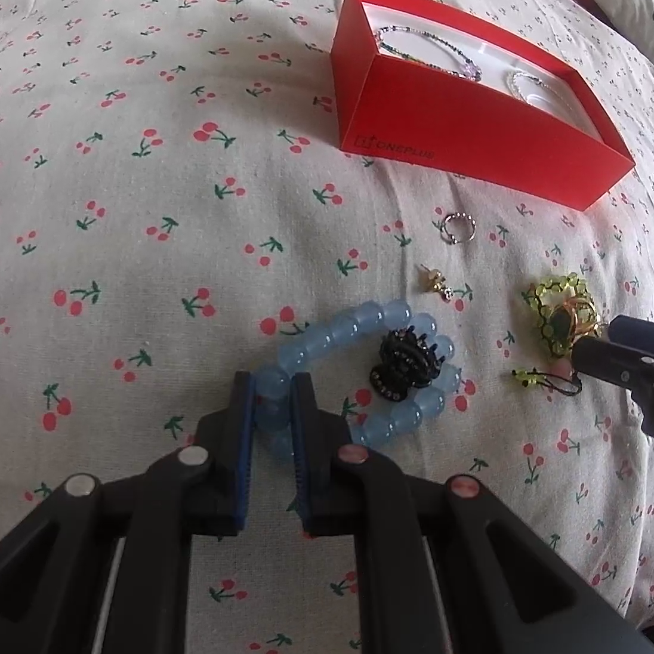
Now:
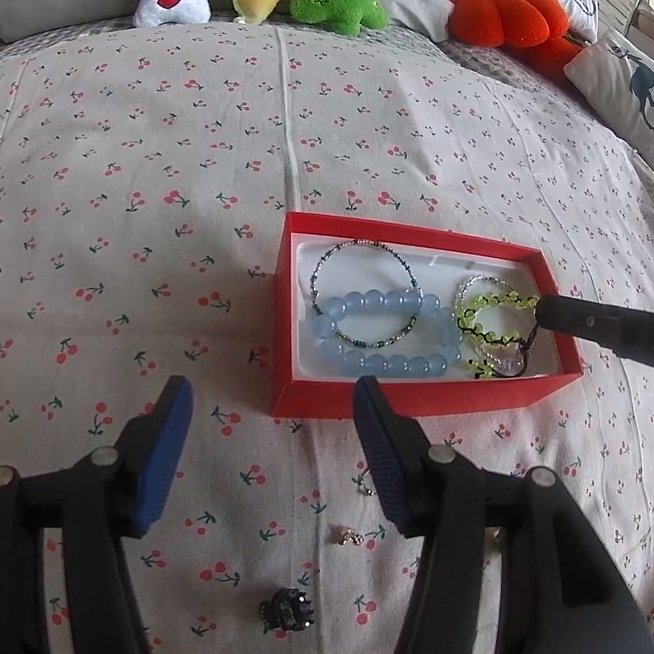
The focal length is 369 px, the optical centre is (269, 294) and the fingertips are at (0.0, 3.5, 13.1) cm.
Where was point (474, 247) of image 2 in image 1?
[519, 48]
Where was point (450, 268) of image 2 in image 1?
[498, 61]
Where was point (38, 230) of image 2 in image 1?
[84, 31]
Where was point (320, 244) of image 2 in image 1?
[383, 15]
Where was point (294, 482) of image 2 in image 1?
[374, 209]
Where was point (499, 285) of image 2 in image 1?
[543, 87]
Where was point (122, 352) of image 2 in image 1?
[178, 89]
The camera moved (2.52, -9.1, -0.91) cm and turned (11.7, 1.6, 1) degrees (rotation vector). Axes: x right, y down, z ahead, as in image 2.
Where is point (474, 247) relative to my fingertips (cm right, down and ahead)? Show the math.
In image 1: (519, 48)
Lens distortion: too large to triangulate
Depth: about 18.6 cm
Right of the camera: about 11.7 cm
Down from the camera: about -2.7 cm
Offset = (right, down, depth) - fingertips = (11.7, -2.7, 18.6) - (0.0, 3.5, 13.1) = (11.7, -6.2, 5.5) cm
Between the fingers? no
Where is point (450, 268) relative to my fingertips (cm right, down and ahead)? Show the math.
In image 1: (498, 61)
Lens distortion: too large to triangulate
Depth: about 18.9 cm
Right of the camera: about 10.2 cm
Down from the camera: about -1.5 cm
Offset = (right, down, depth) - fingertips = (10.2, -1.5, 18.9) - (0.0, 3.5, 13.1) = (10.2, -5.0, 5.8) cm
Between the fingers? no
